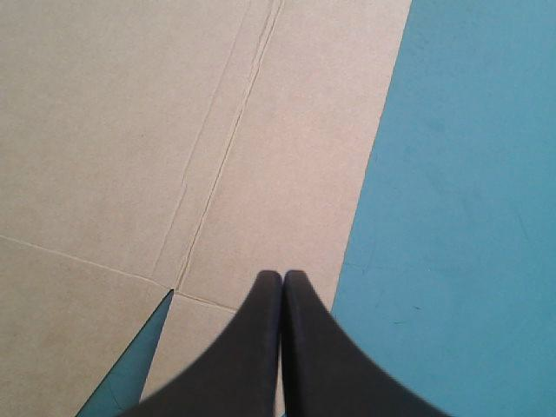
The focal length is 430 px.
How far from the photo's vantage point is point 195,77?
30.4 centimetres

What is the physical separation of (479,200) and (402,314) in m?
0.103

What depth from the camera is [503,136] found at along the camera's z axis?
33.4 cm

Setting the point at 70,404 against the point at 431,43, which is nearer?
the point at 70,404

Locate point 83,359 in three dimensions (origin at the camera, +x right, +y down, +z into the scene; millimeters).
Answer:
(-111, 99, 250)

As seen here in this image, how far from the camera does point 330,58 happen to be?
1.069 ft

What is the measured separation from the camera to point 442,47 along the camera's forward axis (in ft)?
1.133

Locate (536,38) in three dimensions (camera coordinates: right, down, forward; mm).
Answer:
(218, -126, 363)

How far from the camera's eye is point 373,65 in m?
0.330

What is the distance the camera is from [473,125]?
332mm

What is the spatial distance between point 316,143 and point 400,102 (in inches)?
2.99

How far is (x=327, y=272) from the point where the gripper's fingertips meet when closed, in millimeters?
167

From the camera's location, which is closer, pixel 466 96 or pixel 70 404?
pixel 70 404

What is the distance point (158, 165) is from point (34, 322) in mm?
117

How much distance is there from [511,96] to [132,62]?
11.42 inches

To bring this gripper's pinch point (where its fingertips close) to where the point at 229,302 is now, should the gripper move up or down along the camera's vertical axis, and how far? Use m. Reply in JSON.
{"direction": "down", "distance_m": 0.040}

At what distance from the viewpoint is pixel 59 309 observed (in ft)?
0.834

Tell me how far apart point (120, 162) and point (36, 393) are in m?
0.141

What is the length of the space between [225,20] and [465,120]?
197 millimetres

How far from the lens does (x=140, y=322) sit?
0.259m

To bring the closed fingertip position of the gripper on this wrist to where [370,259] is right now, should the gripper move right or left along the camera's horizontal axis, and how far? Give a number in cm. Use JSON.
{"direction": "right", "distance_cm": 6.2}

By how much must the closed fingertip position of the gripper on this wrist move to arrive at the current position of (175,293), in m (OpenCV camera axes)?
(-0.064, 0.033, 0.144)

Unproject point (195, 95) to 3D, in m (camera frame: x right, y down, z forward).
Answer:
(-0.057, -0.065, 0.301)

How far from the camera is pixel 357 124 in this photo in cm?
31.5
